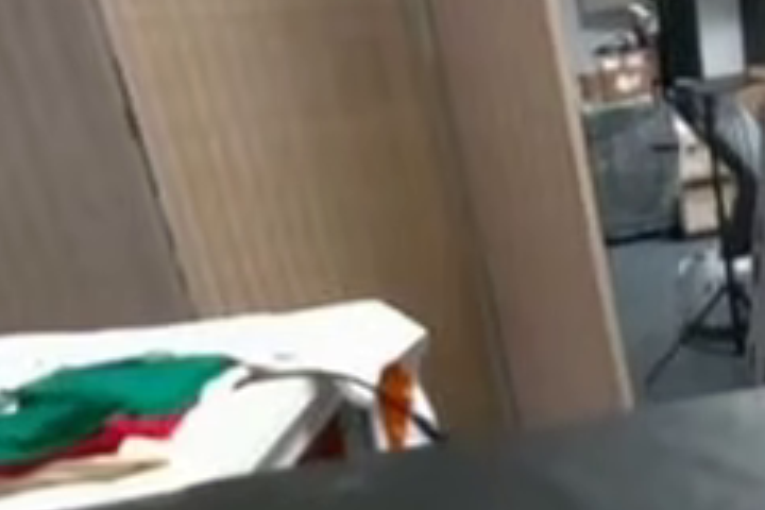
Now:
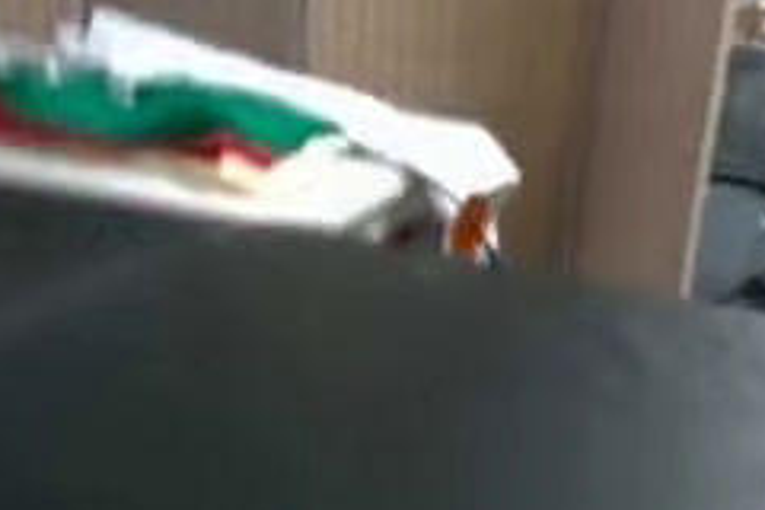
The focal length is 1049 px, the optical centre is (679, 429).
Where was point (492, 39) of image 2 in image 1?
[358, 204]
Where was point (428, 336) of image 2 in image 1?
out of view
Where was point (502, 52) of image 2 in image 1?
[372, 212]
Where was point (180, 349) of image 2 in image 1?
out of view
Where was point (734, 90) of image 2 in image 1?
[609, 156]
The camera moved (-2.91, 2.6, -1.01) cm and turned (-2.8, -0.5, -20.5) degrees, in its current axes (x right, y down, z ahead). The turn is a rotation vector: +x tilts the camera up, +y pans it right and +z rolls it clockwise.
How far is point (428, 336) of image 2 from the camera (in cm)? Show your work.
In image 1: out of view, so can't triangulate
Estimated depth: about 50.6 cm
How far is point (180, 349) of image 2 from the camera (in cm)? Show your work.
In image 1: out of view, so can't triangulate
Estimated depth: about 44.1 cm
